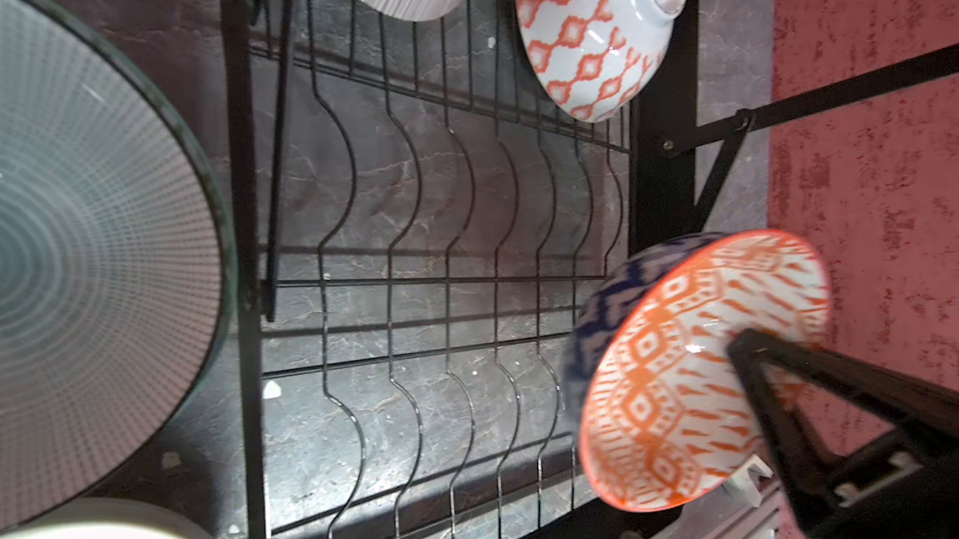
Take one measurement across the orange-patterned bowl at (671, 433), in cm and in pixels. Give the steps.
True span ≈ 11.7 cm
Edge pixels: (620, 507), (778, 231)
Span in the image = √((778 - 620)² + (507 - 231)²) = 318 px
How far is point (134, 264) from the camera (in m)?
0.129
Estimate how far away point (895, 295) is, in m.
0.479
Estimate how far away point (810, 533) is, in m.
0.159
